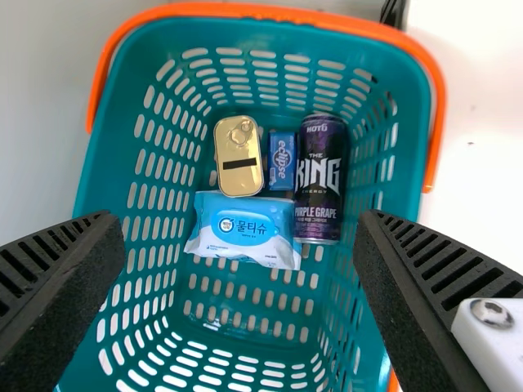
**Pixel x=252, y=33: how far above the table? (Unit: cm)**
3.4

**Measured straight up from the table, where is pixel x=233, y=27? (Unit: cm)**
4.3

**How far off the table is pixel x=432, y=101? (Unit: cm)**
5.9

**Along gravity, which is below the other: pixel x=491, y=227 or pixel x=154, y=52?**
pixel x=491, y=227

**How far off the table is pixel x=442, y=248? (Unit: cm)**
20.8

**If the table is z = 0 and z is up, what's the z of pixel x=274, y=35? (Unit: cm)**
3.3

